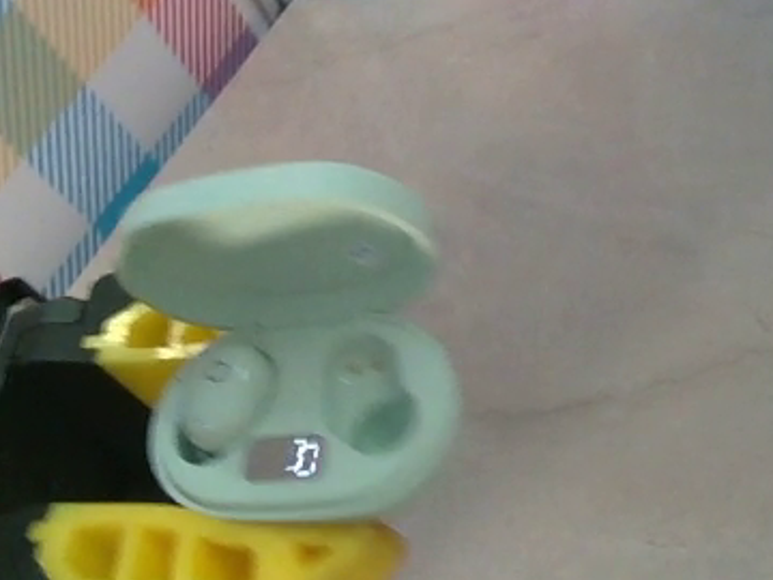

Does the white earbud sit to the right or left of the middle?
Left
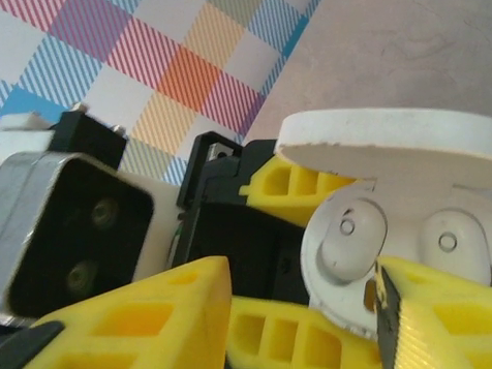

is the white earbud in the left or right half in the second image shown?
Right
